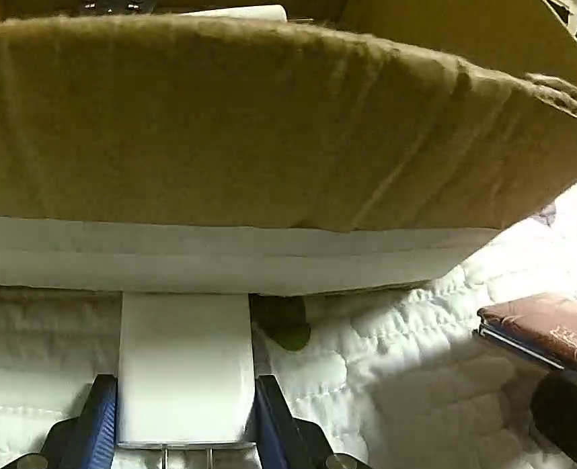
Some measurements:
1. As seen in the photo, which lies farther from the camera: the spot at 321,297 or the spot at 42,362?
spot at 321,297
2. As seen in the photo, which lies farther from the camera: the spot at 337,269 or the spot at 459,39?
spot at 459,39
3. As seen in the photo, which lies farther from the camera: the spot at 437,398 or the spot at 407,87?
spot at 437,398
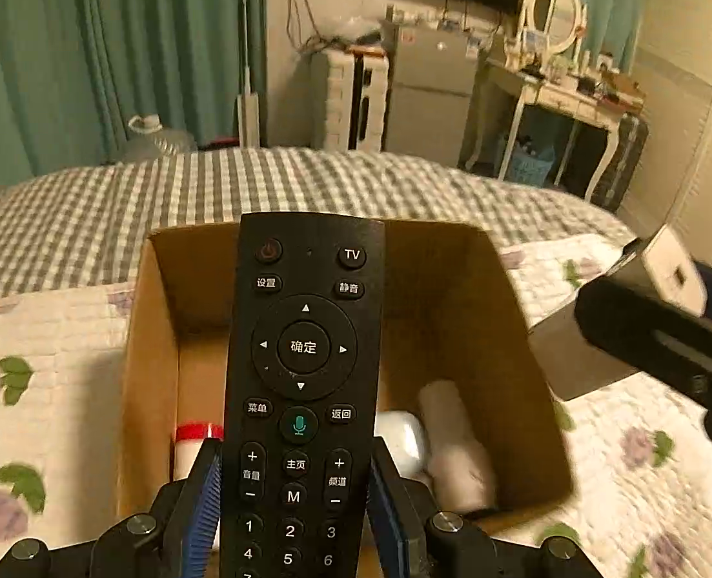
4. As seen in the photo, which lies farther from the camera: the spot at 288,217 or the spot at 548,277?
spot at 548,277
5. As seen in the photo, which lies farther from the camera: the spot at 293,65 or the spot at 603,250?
spot at 293,65
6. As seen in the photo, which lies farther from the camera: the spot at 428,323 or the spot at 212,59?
spot at 212,59
